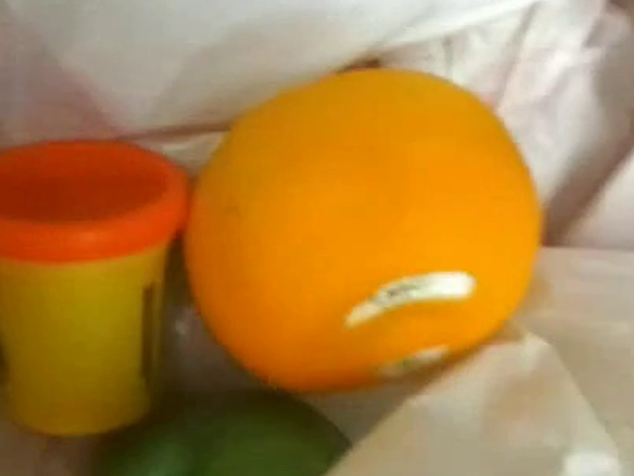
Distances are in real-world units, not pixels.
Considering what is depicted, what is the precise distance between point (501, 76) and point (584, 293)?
58mm

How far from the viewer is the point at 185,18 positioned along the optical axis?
0.256 metres

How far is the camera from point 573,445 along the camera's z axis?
8.94 inches

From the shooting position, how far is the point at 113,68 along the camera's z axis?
260 millimetres

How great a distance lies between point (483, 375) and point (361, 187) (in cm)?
4.8

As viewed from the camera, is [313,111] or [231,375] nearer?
[313,111]

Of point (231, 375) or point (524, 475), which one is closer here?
point (524, 475)

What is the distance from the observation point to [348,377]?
0.823 ft

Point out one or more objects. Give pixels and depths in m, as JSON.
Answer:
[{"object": "orange lid", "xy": [71, 204], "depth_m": 0.244}]

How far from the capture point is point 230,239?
241mm

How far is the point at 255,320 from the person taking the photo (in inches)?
9.52

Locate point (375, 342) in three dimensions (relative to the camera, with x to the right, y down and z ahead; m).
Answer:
(0.012, 0.022, 0.244)

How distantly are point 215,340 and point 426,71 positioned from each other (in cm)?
8.1

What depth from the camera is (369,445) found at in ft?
0.768

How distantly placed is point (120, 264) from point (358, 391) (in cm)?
6.0

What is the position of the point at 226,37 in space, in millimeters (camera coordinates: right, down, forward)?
(-20, -44, 259)

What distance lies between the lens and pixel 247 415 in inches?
10.21
